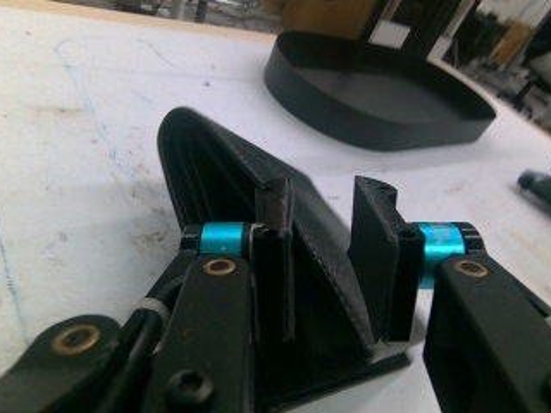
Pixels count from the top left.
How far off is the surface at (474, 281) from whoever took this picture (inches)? 2.6
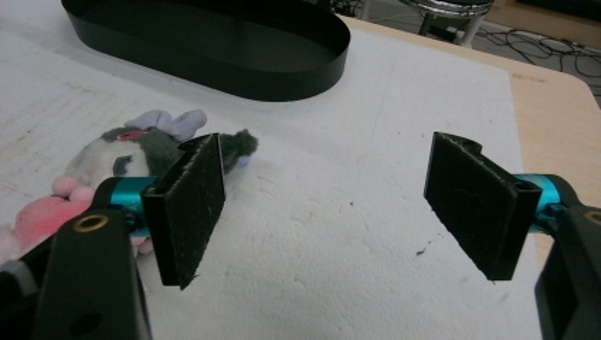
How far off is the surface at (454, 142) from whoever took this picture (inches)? 3.7
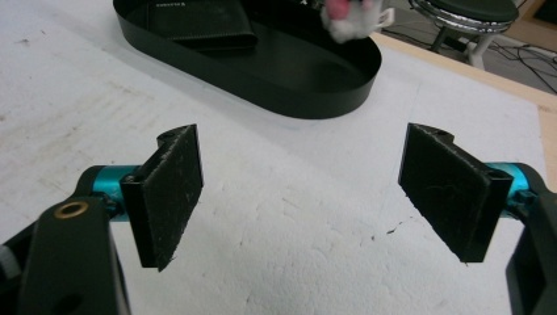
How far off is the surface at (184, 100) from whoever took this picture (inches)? 10.0
